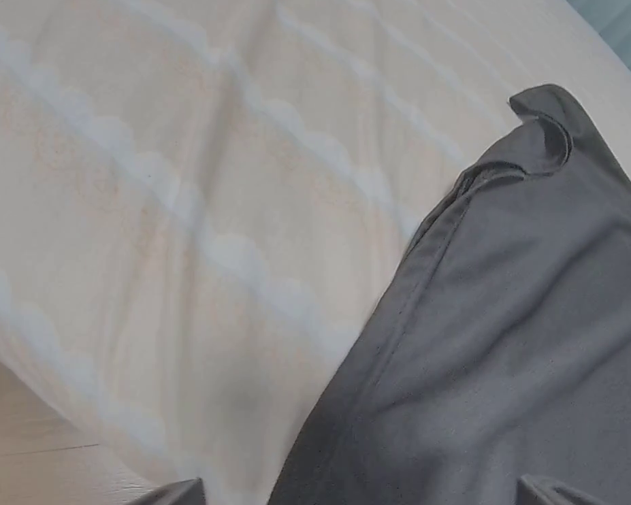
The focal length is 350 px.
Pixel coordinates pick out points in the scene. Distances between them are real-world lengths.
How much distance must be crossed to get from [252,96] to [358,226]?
0.086 meters

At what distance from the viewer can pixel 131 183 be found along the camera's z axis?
0.442 feet

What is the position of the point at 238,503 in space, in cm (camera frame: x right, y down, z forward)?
(-3.0, 8.9, 10.6)

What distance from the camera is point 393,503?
0.109 metres

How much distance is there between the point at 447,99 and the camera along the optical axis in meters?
0.238

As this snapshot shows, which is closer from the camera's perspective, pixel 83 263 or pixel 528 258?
pixel 83 263

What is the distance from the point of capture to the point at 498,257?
0.179 metres

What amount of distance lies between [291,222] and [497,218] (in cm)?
12.5

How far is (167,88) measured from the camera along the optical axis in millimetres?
159

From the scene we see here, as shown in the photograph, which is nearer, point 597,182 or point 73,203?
point 73,203

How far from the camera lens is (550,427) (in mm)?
143

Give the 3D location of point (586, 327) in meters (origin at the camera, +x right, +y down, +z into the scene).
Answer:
(0.177, 0.043, 0.187)

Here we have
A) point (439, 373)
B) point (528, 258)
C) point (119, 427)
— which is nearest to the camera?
point (119, 427)

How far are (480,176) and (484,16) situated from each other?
0.300m

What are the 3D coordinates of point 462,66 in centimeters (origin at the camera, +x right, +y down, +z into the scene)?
(11.9, -16.2, 27.1)

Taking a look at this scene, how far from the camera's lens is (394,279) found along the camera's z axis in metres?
0.153

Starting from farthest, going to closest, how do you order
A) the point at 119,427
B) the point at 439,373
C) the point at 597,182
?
1. the point at 597,182
2. the point at 439,373
3. the point at 119,427

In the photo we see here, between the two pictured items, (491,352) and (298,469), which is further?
(491,352)

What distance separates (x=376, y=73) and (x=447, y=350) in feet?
0.585

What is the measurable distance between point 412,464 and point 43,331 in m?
0.146

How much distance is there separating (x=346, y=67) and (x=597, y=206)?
24.3 centimetres

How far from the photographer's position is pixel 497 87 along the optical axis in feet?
0.918

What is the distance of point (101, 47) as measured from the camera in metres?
0.158
